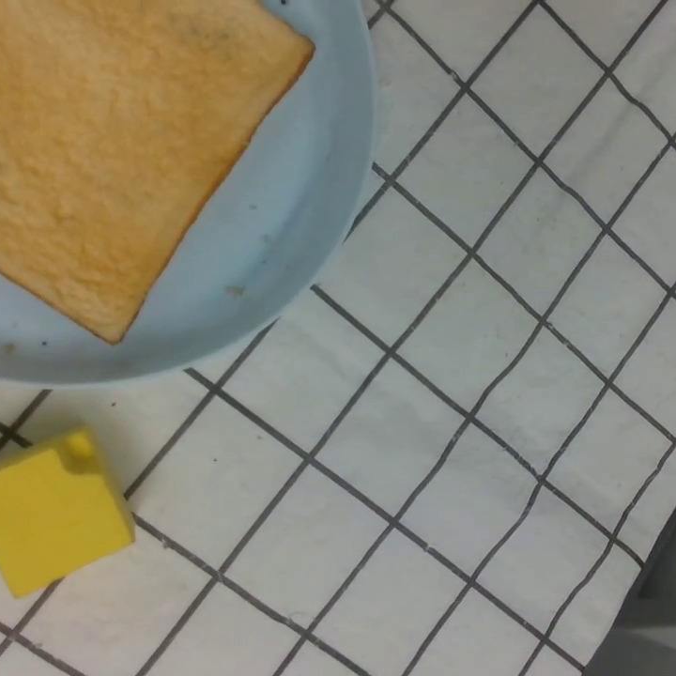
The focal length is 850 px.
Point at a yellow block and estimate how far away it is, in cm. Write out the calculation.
Pixel: (44, 513)
Edge pixels: (20, 452), (80, 568)
Apparent size = √((80 − 20)² + (568 − 452)²) = 131 px
Actual size ≈ 3.9 cm
Depth = focal length × actual size / apparent size = 850 × 3.9 / 131 = 25.3 cm
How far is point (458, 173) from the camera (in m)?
0.324
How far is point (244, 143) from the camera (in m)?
0.275
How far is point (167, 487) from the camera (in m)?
0.287
